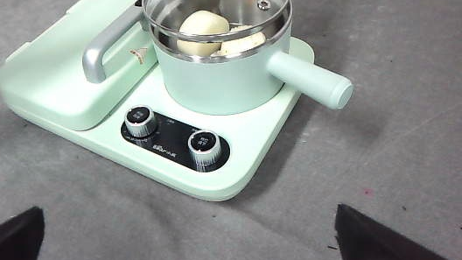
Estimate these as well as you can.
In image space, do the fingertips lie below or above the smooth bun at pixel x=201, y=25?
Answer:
below
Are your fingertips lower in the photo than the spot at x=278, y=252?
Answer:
no
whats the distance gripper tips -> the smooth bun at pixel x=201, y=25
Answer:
33.4 centimetres
